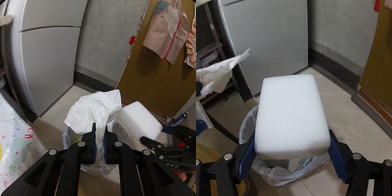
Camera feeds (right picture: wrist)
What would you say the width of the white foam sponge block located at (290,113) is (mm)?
68mm
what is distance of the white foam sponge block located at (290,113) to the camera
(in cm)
11.5cm
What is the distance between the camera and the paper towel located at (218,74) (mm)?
119mm
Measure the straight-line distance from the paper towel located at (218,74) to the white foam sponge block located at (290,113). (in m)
0.096m
